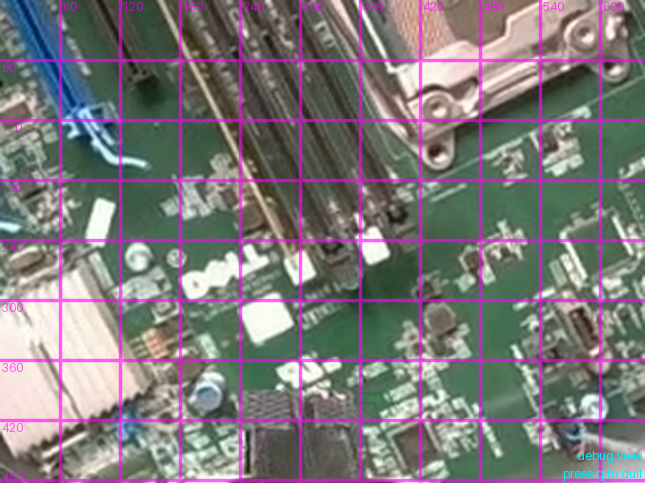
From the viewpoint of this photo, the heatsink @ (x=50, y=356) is 11.0 in away.
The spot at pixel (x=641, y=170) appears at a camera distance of 11.3 in.
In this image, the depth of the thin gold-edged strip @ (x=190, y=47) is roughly 10.2 in.
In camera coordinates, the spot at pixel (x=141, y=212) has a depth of 11.3 in.
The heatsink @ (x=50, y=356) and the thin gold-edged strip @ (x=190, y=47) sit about 3.9 in from each other.
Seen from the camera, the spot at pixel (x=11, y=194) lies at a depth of 11.2 in.
